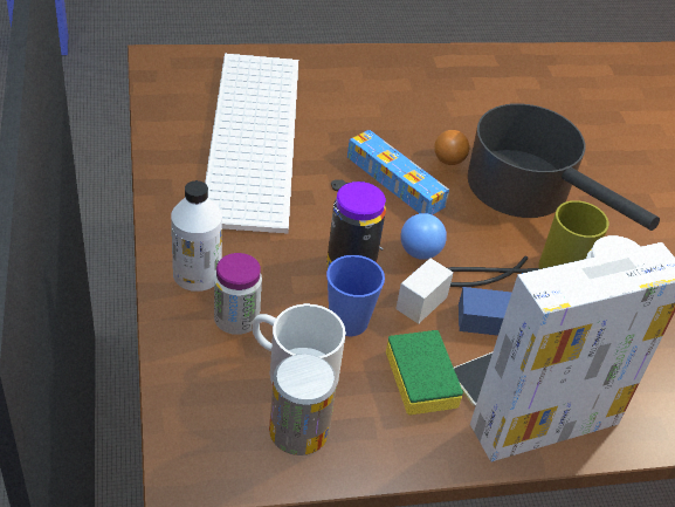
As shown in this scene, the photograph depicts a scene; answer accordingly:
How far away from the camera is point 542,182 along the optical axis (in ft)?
4.94

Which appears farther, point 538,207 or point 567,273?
point 538,207

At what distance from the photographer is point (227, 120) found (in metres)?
1.63

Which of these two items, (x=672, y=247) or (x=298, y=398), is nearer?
(x=298, y=398)

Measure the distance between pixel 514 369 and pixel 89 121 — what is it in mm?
2044

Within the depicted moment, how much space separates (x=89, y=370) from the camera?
2.08 meters

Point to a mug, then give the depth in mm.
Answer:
(567, 241), 1401 mm

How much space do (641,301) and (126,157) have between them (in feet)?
6.41

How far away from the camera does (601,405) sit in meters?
1.23

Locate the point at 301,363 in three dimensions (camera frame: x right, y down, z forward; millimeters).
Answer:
(-42, 128, 1171)

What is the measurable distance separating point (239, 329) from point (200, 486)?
0.23m

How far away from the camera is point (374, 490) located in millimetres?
1186

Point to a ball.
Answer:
(424, 235)

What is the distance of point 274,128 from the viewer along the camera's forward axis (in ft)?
5.35

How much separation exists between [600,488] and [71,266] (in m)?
1.21

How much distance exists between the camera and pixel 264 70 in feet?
5.71

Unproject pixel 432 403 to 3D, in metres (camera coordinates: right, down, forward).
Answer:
(0.119, 0.189, 1.259)

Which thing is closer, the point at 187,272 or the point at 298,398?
the point at 298,398

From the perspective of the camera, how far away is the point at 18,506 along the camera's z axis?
1.05 m

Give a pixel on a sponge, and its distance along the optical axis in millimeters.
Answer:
(424, 372), 1278 millimeters
